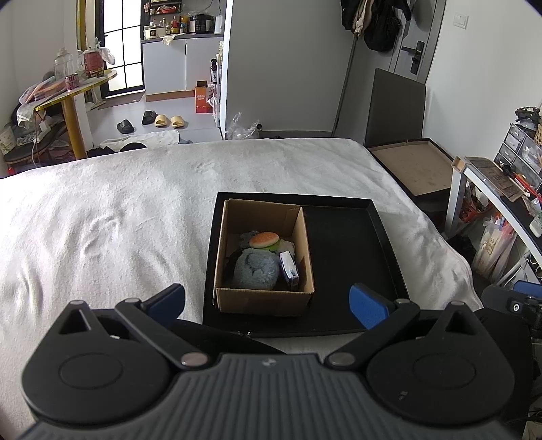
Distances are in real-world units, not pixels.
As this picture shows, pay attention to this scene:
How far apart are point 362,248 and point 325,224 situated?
10.7 cm

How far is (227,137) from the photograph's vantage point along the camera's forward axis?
1724 millimetres

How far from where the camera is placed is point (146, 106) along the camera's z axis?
7.338 ft

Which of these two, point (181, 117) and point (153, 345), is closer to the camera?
point (153, 345)

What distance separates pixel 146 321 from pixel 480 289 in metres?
0.999

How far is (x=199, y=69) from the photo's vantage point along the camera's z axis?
7.367 feet

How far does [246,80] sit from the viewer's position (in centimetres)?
149.0

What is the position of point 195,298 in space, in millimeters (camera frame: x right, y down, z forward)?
(-130, 131, 427)

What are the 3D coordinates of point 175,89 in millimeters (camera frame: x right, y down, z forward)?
(-1025, -1502, 2366)

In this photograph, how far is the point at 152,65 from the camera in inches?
81.96

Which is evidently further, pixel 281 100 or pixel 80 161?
pixel 281 100

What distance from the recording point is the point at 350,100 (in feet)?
5.456

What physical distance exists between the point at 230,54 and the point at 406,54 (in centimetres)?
108.0

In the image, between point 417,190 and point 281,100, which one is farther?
point 281,100

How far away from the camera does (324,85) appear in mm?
1639

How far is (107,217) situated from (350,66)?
185.1 cm

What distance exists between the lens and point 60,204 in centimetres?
56.4

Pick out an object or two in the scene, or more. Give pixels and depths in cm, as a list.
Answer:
- white blanket [112, 220]: 54.9 cm
- little blue-and-white carton [289, 269]: 39.9 cm
- fluffy blue plush [256, 272]: 40.3 cm
- small burger toy [264, 239]: 46.4 cm
- cardboard box [264, 298]: 36.2 cm
- black tray [352, 257]: 53.2 cm
